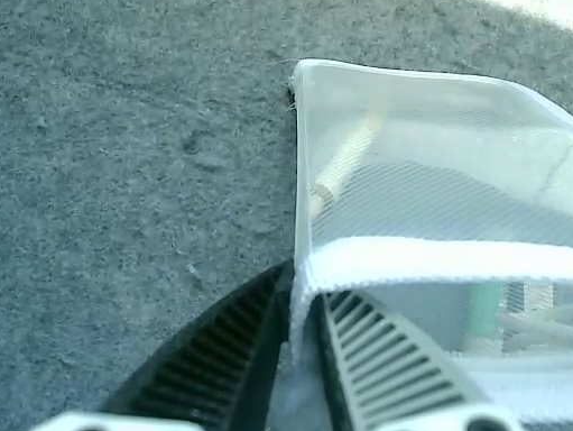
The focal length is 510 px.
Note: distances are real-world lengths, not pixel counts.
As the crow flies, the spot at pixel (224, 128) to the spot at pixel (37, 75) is 0.108 meters.
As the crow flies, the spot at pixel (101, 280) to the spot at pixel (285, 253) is 0.099 meters.
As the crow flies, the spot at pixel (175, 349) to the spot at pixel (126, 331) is 0.191 meters.
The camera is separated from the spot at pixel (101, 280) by 0.280 meters.
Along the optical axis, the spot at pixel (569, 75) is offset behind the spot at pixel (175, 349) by 0.184 meters.
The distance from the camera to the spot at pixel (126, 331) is 0.277 meters.
